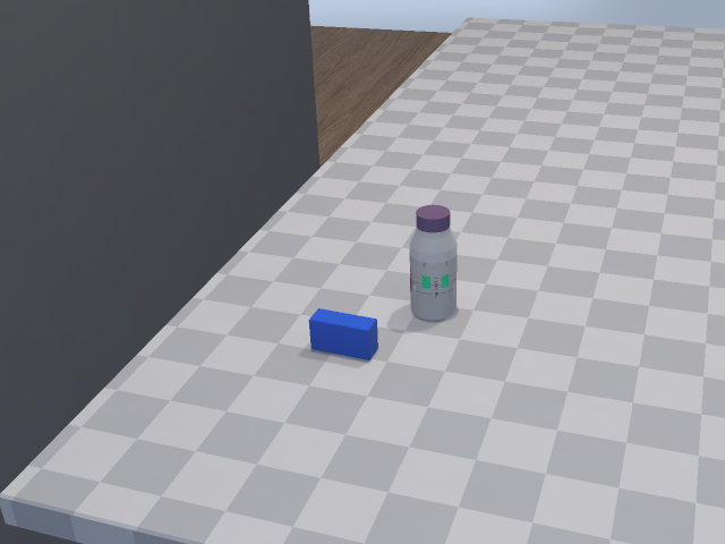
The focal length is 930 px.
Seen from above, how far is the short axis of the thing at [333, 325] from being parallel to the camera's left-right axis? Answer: 66 degrees
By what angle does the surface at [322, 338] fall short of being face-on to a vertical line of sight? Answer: 90 degrees
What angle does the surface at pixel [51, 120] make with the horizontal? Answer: 90 degrees
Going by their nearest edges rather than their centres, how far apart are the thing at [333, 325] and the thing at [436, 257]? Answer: 6.3 centimetres
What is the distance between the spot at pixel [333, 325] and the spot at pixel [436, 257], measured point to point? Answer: 11.0 centimetres
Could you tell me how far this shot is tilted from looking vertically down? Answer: 61 degrees
